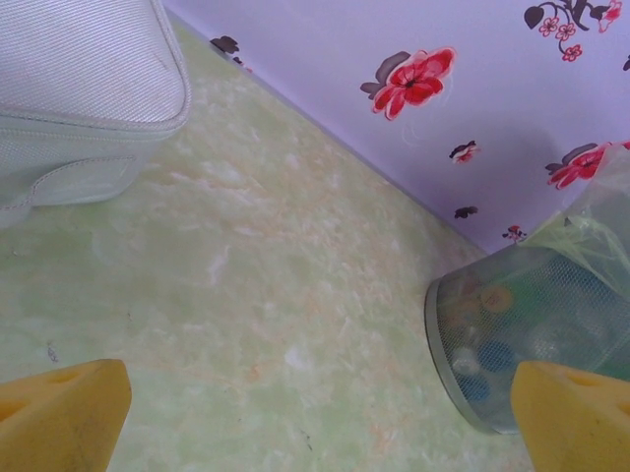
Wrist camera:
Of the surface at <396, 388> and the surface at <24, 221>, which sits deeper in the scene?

the surface at <396, 388>

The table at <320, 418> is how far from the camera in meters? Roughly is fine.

roughly 0.31 metres

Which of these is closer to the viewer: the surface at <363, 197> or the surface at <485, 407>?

the surface at <485, 407>

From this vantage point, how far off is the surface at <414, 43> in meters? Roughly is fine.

roughly 0.45 metres

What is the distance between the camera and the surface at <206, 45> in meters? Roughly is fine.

roughly 0.44 metres

